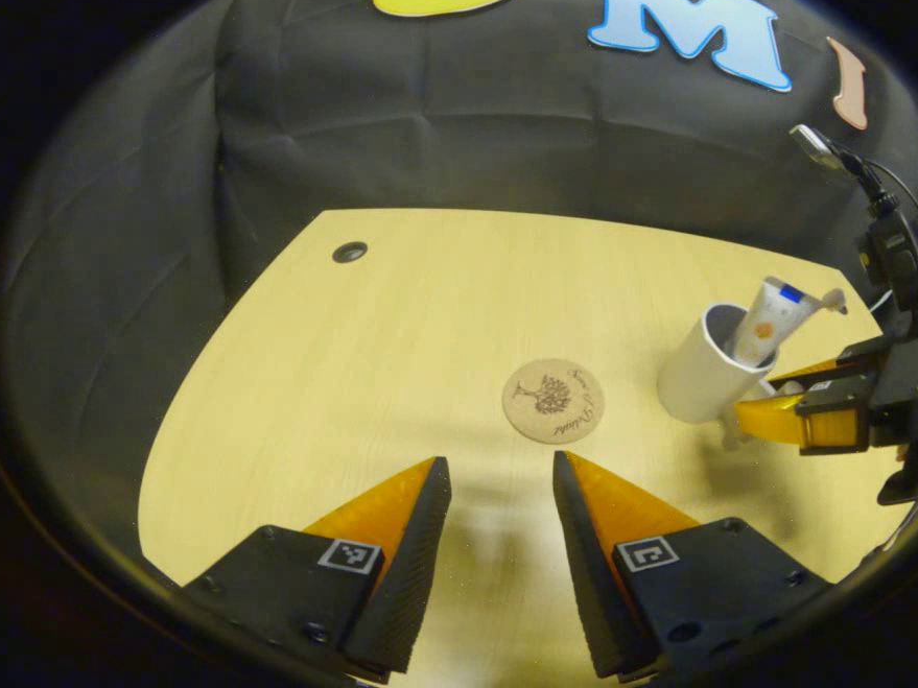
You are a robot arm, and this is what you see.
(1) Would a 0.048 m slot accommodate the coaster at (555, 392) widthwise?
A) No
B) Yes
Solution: A
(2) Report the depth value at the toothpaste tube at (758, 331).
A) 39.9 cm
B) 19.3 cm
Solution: B
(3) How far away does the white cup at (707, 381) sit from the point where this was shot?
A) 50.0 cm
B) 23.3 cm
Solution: B
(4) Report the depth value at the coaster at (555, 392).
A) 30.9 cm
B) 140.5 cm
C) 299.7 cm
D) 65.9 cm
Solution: A
